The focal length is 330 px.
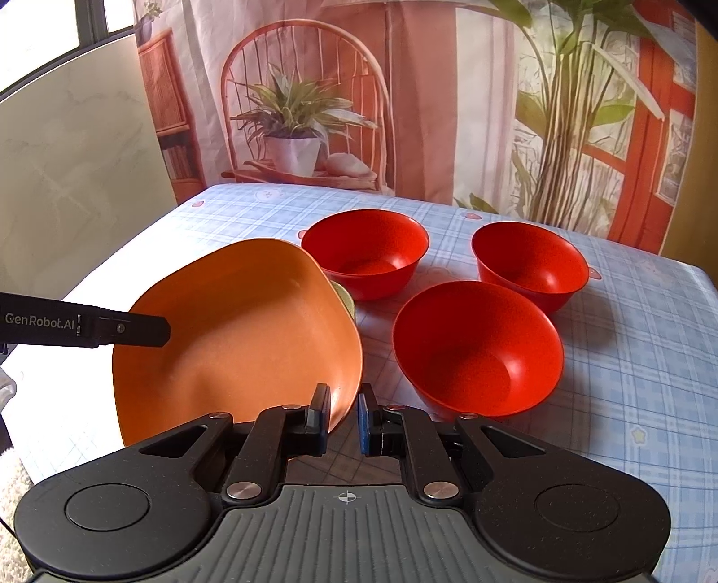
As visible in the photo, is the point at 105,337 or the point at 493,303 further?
the point at 493,303

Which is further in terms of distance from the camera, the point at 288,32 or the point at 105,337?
the point at 288,32

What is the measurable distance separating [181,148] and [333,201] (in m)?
0.622

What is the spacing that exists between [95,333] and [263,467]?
0.116m

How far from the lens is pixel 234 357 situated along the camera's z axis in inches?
7.69

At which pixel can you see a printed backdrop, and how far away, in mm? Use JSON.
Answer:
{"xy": [404, 90], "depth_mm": 461}

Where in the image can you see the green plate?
(344, 298)

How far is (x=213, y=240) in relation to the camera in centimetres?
44.2

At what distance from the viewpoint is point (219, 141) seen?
28.64 inches

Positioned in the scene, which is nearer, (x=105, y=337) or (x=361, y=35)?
(x=105, y=337)

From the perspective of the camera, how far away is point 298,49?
0.474 metres

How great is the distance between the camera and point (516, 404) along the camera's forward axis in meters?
0.212

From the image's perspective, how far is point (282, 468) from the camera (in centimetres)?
6.9

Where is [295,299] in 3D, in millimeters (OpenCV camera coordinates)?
(-31, -9, 206)

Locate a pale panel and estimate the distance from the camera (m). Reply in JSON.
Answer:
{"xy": [76, 171], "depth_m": 0.778}

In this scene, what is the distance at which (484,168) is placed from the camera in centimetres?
49.1

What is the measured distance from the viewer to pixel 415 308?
0.813ft

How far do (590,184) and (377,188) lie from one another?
1.301ft

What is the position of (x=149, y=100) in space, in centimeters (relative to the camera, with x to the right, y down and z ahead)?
(-58.0, -63.1, 71.7)

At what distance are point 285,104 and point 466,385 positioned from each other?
616 mm
